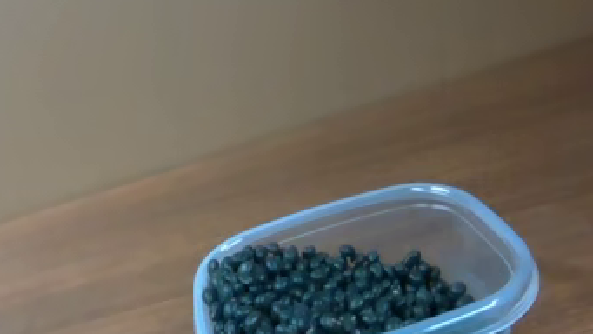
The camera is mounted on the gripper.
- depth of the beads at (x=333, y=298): 299 mm.
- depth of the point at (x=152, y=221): 537 mm.
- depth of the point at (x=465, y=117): 573 mm.
